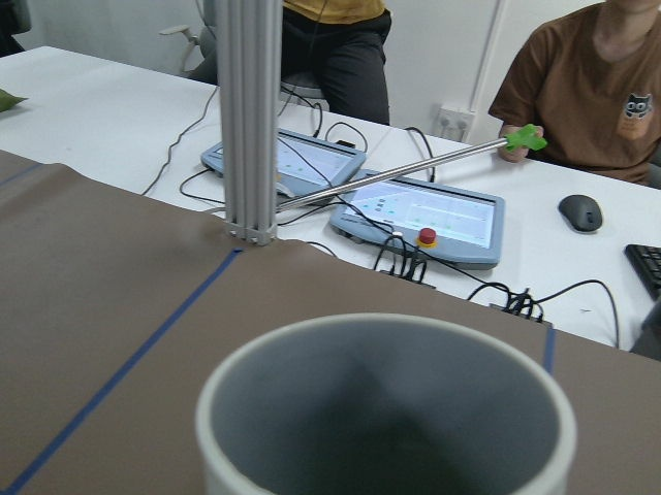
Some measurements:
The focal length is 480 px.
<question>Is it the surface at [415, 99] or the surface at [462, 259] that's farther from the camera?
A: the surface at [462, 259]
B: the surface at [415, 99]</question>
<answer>B</answer>
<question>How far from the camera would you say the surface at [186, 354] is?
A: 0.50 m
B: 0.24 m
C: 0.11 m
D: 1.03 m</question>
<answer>A</answer>
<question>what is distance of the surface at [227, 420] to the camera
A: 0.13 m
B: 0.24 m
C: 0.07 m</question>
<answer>A</answer>
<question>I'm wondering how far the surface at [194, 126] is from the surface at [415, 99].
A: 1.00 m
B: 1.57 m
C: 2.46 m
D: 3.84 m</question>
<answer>B</answer>
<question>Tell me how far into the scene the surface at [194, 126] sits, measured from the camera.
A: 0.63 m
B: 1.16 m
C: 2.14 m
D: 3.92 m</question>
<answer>B</answer>
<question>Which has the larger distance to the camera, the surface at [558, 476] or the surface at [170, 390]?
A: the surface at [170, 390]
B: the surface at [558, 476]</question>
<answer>A</answer>
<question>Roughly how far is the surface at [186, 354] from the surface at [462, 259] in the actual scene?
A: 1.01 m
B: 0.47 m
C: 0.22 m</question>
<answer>B</answer>
